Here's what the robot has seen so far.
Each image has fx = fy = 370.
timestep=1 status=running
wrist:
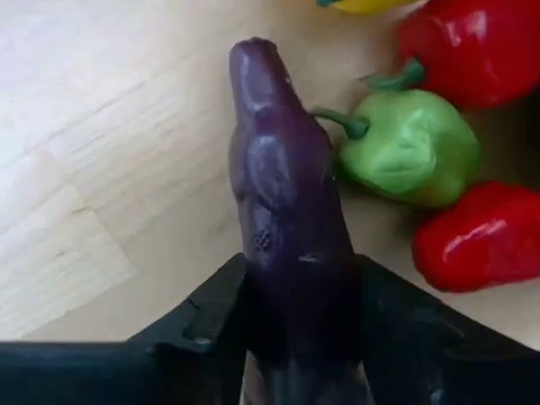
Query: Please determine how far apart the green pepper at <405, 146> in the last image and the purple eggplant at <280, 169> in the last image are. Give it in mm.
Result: 29 mm.
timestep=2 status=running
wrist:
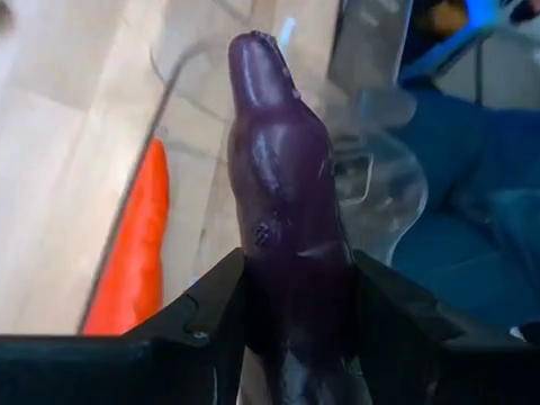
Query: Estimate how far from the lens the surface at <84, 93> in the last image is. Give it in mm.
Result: 234 mm.
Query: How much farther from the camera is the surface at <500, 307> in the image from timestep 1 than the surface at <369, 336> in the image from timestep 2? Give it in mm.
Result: 58 mm.
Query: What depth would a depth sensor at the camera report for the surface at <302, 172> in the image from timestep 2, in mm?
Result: 88 mm.
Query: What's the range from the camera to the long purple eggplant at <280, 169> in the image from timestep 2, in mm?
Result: 87 mm.
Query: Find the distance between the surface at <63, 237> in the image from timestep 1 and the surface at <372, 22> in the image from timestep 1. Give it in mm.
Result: 110 mm.
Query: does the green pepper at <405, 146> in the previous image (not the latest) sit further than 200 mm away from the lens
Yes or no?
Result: No.
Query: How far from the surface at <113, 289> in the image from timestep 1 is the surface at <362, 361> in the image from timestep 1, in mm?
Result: 82 mm.
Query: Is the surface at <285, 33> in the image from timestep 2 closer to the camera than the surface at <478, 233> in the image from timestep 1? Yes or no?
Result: No.
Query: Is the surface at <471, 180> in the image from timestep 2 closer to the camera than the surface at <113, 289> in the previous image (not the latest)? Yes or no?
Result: No.
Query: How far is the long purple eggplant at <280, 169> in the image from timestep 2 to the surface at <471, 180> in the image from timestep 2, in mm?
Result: 613 mm.
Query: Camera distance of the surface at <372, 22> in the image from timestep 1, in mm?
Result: 99 mm.
